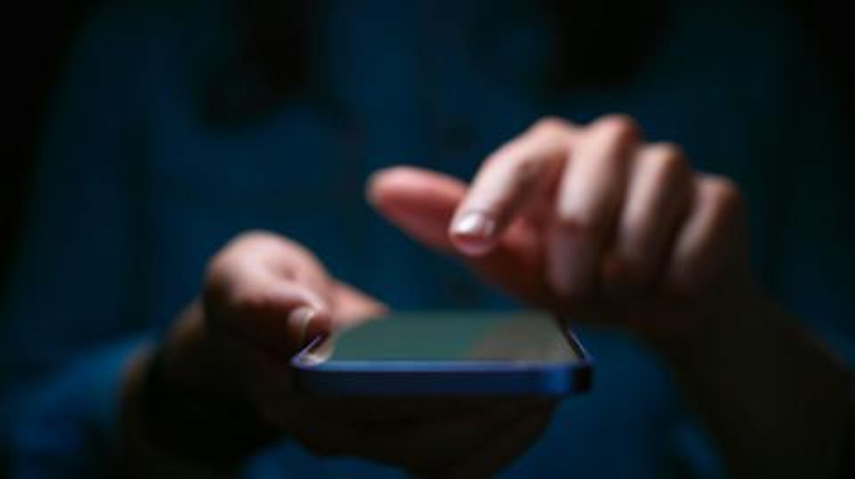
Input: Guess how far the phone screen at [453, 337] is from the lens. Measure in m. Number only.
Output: 0.315
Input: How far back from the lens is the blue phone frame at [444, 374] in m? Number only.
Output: 0.259
